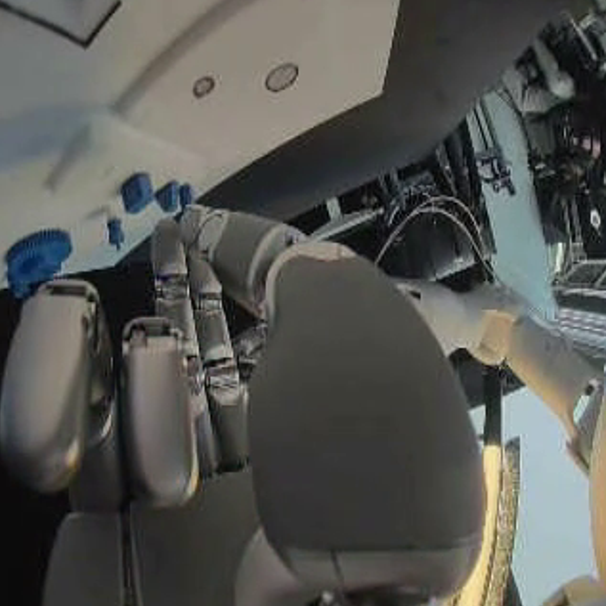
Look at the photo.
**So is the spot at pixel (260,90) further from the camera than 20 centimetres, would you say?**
No.

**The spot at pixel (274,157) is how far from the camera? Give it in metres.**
That's 0.274 metres.

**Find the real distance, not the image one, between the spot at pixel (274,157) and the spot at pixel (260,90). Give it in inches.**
I'd say 5.2 inches.

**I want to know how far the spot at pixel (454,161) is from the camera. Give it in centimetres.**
Somewhere near 50.5 centimetres.

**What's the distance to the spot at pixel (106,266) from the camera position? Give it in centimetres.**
Maybe 30.0 centimetres.

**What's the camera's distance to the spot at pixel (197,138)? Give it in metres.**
Roughly 0.160 metres from the viewpoint.

